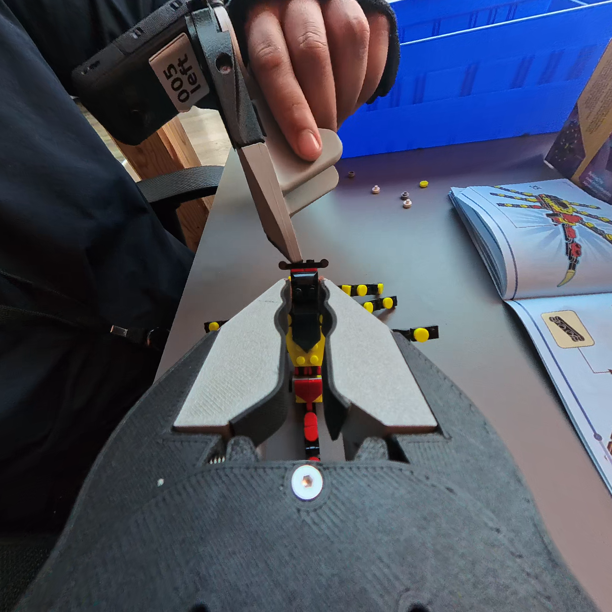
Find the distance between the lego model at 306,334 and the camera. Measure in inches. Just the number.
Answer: 5.8
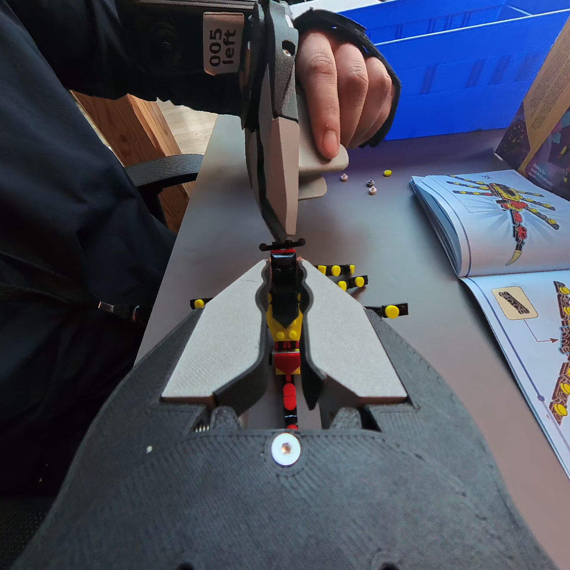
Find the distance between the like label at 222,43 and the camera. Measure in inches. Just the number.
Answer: 6.9
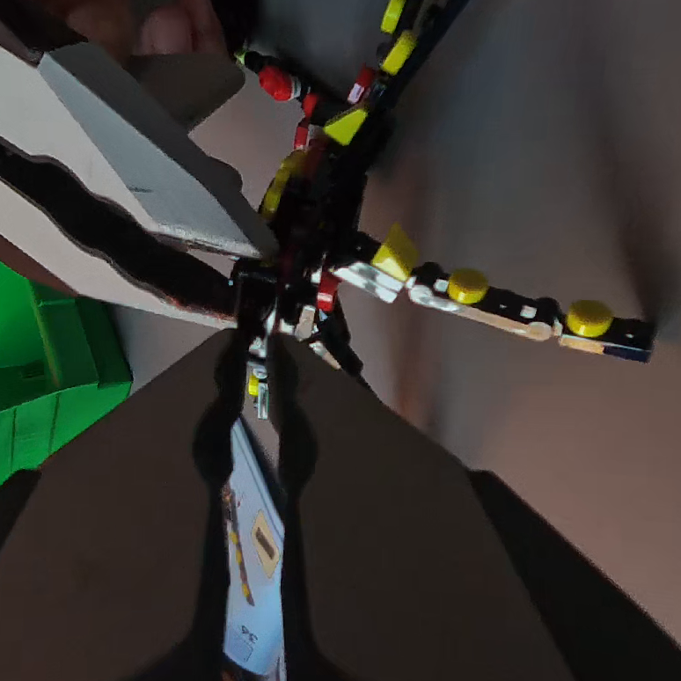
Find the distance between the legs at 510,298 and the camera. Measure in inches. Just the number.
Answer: 6.0
